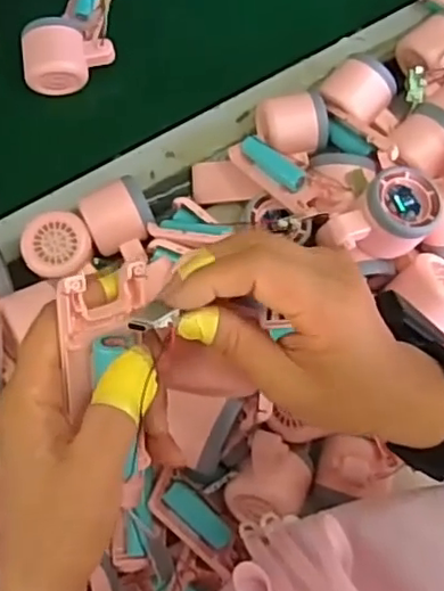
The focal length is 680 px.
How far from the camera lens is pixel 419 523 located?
31.2 centimetres

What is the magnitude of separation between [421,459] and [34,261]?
0.35 meters

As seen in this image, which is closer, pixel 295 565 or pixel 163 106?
pixel 295 565

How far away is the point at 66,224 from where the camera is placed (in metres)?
0.56

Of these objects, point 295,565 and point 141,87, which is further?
point 141,87

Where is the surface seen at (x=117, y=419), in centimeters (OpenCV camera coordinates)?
(-4.1, 4.7, 26.8)

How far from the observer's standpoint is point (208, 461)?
1.592 ft

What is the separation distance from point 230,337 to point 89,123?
50.6 cm

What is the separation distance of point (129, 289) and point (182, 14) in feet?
1.89

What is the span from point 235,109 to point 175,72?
187mm

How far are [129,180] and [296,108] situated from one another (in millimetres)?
162

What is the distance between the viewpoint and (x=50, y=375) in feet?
0.95

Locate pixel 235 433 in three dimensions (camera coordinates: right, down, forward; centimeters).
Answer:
(0.9, 10.0, 51.7)

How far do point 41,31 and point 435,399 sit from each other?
0.48 m

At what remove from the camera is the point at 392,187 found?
50.8 cm

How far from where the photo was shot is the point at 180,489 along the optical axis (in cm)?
51.0

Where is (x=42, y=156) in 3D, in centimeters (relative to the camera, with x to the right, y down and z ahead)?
(-20.0, -15.6, 73.5)

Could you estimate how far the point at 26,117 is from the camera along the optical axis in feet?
2.38

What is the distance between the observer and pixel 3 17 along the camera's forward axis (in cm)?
69.4

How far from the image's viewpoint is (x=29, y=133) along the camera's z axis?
2.393 feet
